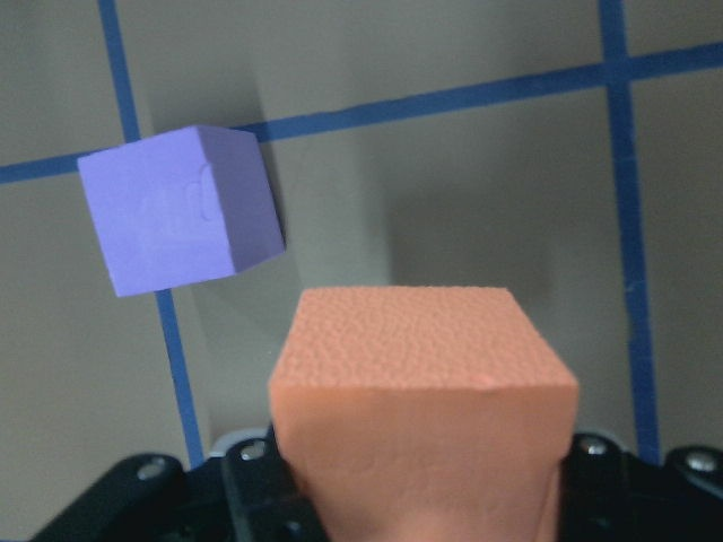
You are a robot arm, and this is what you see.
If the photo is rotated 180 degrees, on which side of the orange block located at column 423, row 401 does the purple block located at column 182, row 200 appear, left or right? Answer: right
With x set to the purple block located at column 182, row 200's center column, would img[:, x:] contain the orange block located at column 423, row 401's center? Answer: yes
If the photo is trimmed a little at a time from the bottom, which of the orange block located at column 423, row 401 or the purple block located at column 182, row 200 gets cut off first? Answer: the orange block
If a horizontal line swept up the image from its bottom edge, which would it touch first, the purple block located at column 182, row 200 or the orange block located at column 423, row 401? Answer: the orange block
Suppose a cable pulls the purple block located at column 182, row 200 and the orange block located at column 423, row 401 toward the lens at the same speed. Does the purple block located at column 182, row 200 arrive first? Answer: no
